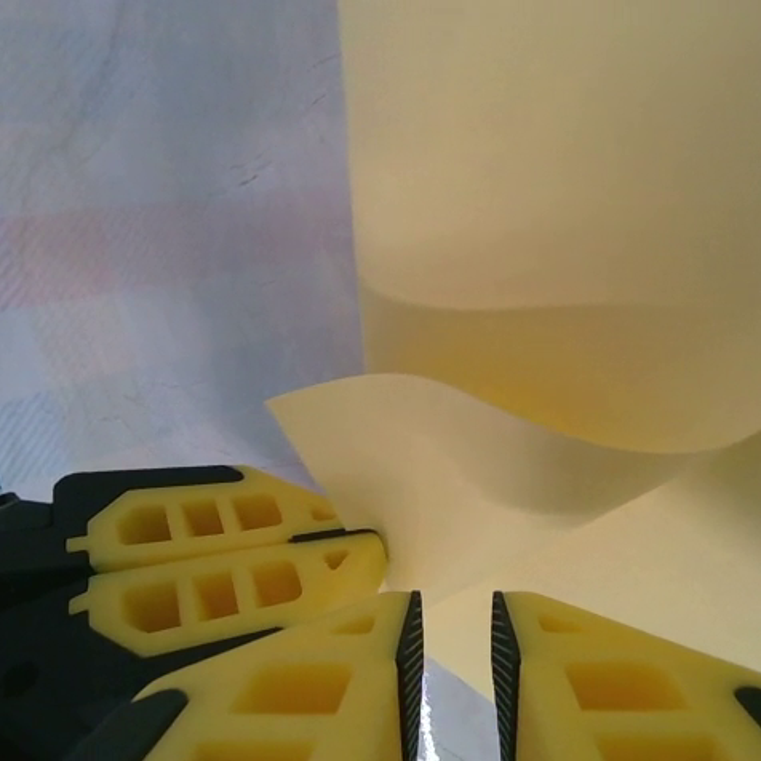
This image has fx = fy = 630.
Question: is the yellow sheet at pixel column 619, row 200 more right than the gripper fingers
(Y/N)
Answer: Y

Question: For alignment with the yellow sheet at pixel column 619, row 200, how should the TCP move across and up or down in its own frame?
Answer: 1.0in to the right and 2.2in up

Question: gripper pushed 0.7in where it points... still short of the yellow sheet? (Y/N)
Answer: Y

